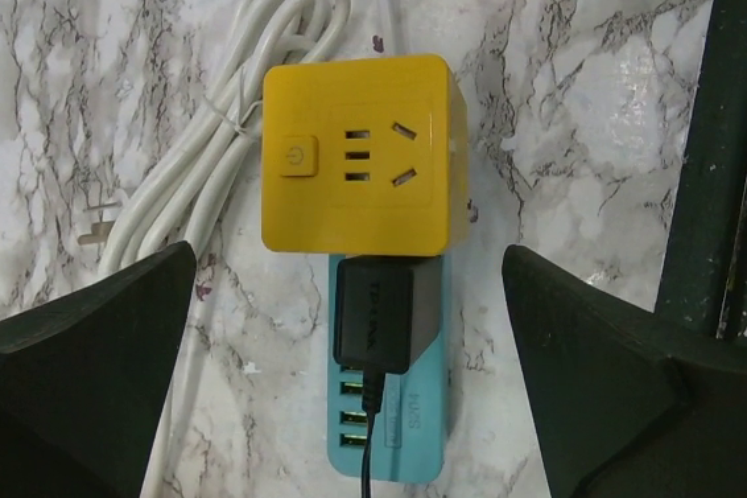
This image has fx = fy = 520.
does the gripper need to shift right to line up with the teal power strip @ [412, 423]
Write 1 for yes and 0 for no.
1

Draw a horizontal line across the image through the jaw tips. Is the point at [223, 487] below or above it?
below

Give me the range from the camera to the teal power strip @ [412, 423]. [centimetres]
20.8

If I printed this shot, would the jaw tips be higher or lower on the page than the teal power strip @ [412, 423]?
higher

